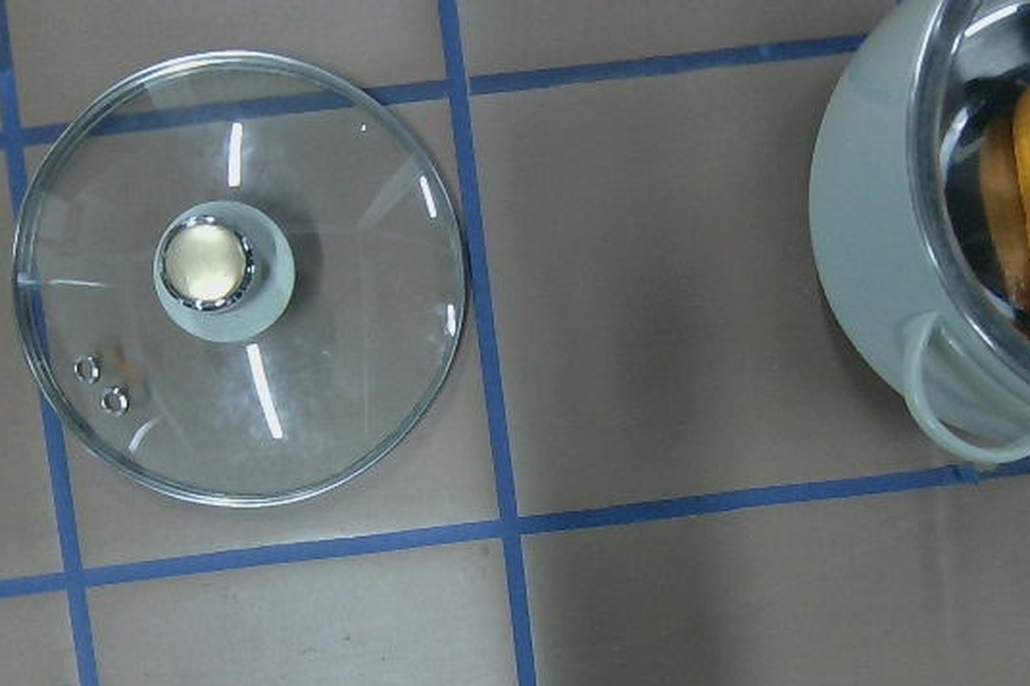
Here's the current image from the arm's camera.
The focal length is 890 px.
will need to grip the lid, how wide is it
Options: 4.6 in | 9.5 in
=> 9.5 in
